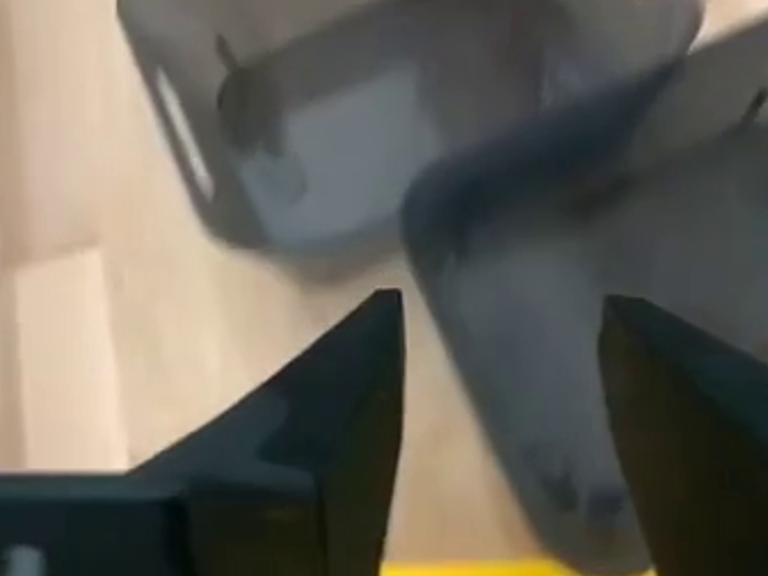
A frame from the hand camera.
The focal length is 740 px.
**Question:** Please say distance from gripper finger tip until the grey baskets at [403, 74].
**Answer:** 0.259 m.

